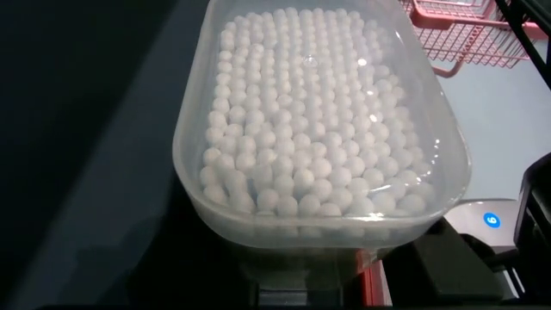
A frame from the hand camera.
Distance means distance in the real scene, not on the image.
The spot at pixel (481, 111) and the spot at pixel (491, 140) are 0.18 m apart.
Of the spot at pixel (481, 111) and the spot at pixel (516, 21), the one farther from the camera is the spot at pixel (481, 111).
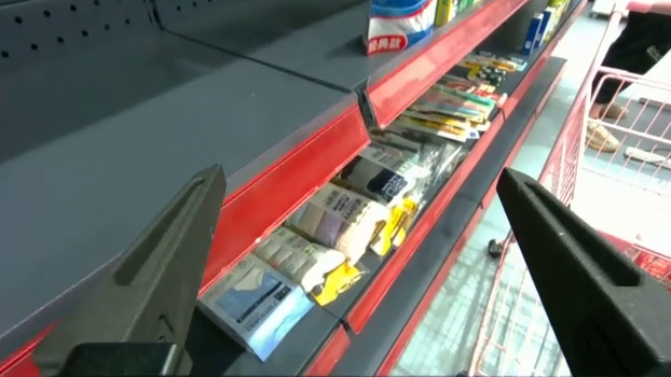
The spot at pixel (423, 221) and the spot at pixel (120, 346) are 0.76 m apart.
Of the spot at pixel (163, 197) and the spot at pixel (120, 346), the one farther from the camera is the spot at pixel (163, 197).
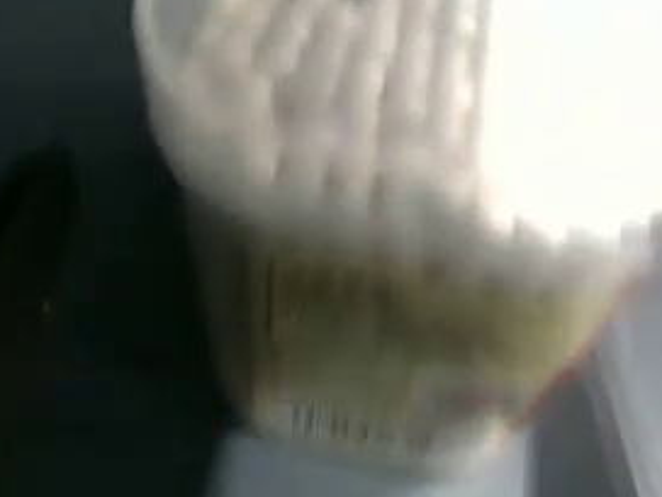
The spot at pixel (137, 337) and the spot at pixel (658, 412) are 0.09 m apart.
